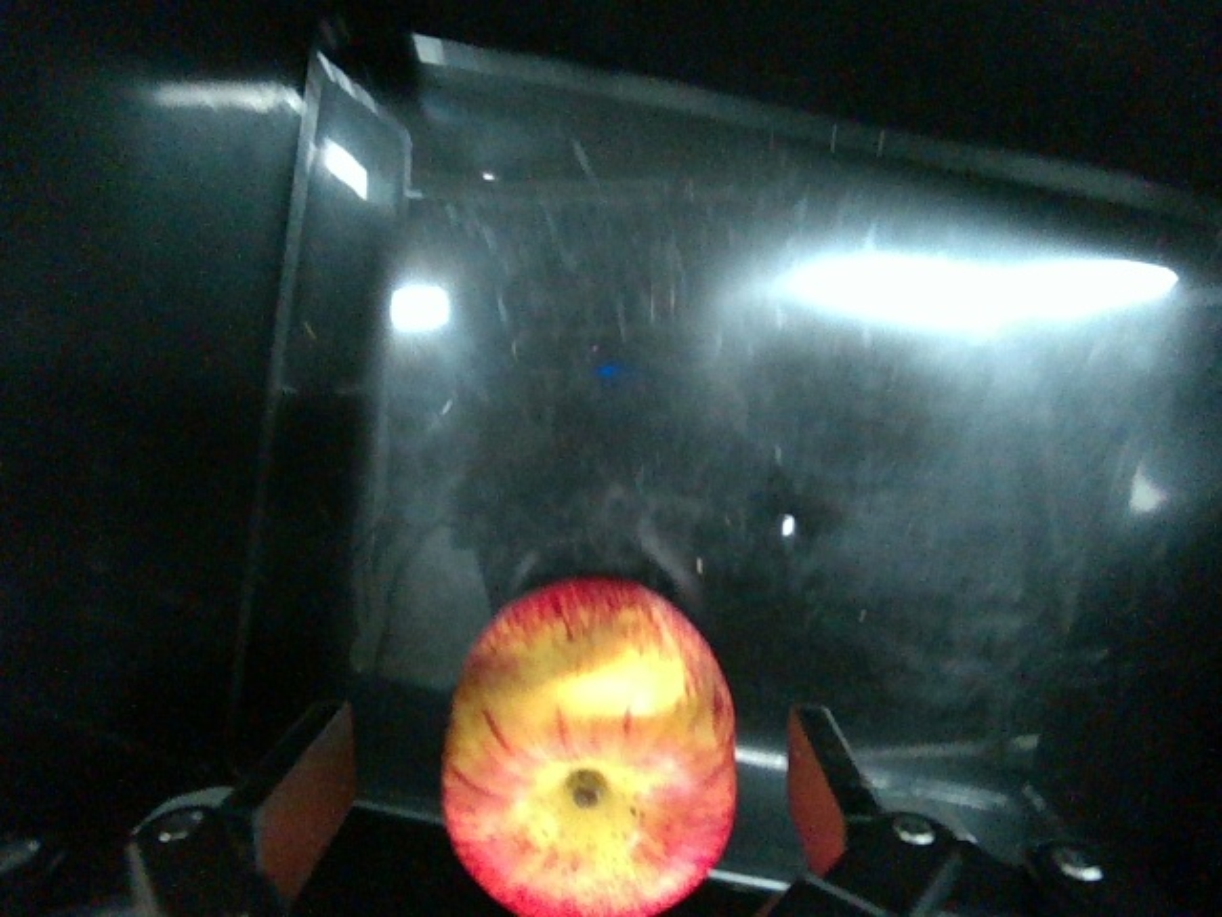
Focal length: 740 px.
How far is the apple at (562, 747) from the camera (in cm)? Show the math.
Physical span: about 6.3 cm
Opposite edges: (445, 747), (732, 747)
Span in pixels = 732 - 445 = 287 px
Depth = focal length * physical span / span in pixels = 740 * 6.3 / 287 = 16.2 cm
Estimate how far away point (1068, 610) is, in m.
0.209
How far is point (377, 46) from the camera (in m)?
0.190
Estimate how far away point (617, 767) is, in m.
0.149
